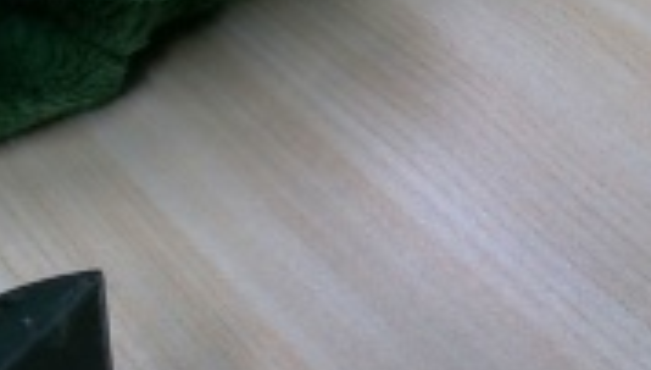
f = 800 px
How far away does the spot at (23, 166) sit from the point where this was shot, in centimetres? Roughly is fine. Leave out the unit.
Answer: 14
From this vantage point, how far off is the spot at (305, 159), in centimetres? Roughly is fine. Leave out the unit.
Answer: 13
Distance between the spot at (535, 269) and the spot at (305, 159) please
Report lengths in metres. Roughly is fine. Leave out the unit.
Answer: 0.04
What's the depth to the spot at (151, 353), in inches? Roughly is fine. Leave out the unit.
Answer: 5
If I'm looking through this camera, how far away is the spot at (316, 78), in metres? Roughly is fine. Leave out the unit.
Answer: 0.14
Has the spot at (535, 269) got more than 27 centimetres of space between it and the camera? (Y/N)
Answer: N
